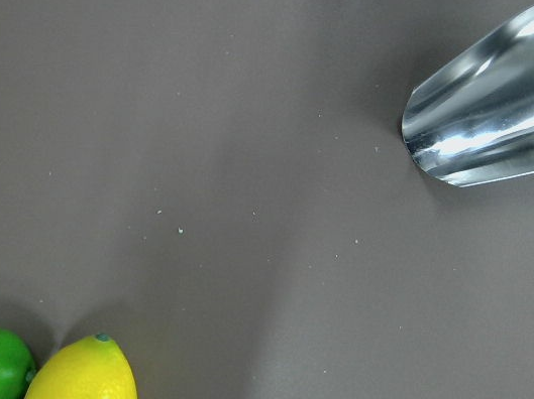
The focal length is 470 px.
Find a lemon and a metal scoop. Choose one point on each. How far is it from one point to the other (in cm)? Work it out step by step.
Lemon: at (90, 369), depth ≈ 27.8 cm
Metal scoop: at (496, 116), depth ≈ 29.8 cm
Difference across the image ≈ 29.5 cm
Depth difference = 29.8 − 27.8 = 2.0 cm
Total distance = √(difference across the image² + depth difference²) = √(29.5² + 2.0²) = 29.6 cm
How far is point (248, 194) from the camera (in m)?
0.32
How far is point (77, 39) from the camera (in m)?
0.33
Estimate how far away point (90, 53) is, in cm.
33.3
